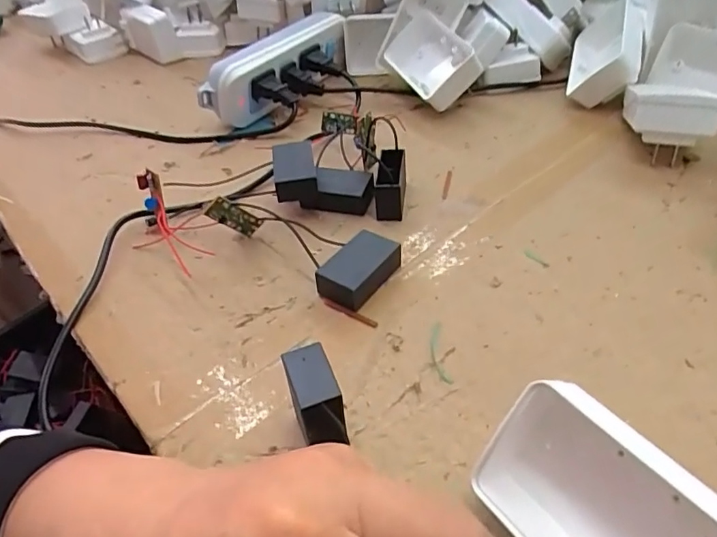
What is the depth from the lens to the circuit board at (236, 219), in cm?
34.1
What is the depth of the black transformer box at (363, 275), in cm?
31.3
